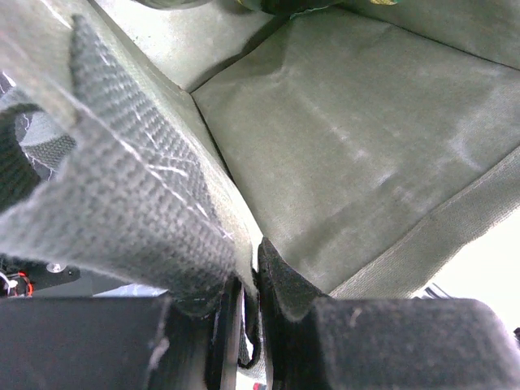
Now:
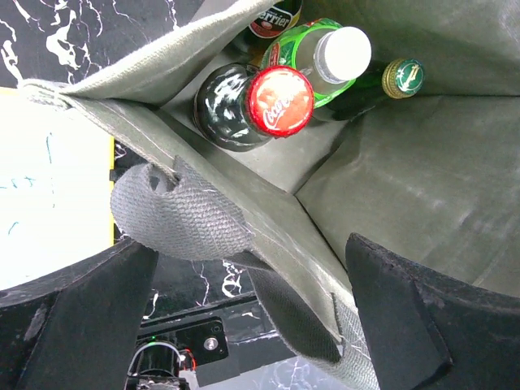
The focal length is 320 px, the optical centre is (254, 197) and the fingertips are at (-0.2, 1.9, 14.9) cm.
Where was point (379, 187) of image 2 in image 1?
[300, 116]
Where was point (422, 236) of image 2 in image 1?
[338, 188]
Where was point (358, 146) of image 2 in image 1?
[282, 56]
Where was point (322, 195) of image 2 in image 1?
[227, 106]
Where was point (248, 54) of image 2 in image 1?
out of view
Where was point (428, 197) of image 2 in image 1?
[352, 145]
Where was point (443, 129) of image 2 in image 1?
[382, 67]
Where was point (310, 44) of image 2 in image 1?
out of view
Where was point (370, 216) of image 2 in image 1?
[284, 150]
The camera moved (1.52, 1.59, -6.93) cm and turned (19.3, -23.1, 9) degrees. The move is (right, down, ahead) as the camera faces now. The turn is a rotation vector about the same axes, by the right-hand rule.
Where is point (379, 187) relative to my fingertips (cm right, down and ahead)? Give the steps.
Same point in image 1: (300, 116)
Lens distortion: small
Corrected for the turn = (300, 116) rotated by (-19.3, 23.1, -9) degrees = (438, 205)
Shift in x = 438 - 379 = 59 px
Pixels from centre = 438 - 254 = 184 px
Depth = (focal length * move right - pixels from centre * move ahead) / shift = (320 * 1.52 - 184 * (-6.93)) / 59 = (486.4 - (-1275.12)) / 59 = 1761.52 / 59 = 29.9 cm
Right of the camera ~ 11.9 cm
Down from the camera ~ -0.9 cm
Offset = (right, down, depth) - fingertips = (11.9, -0.9, 29.9) - (-0.2, 1.9, 14.9) = (12.1, -2.8, 15.0) cm
Between the fingers? no
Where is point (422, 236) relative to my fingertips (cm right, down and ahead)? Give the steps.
Same point in image 1: (338, 188)
Lens distortion: small
Corrected for the turn = (338, 188) rotated by (-19.3, 23.1, -9) degrees = (518, 282)
Shift in x = 518 - 422 = 96 px
Pixels from centre = 518 - 254 = 264 px
Depth = (focal length * move right - pixels from centre * move ahead) / shift = (320 * 1.52 - 264 * (-6.93)) / 96 = (486.4 - (-1829.52)) / 96 = 2315.92 / 96 = 24.1 cm
Right of the camera ~ 12.8 cm
Down from the camera ~ 3.0 cm
Offset = (right, down, depth) - fingertips = (12.8, 3.0, 24.1) - (-0.2, 1.9, 14.9) = (13.0, 1.1, 9.2) cm
Between the fingers? no
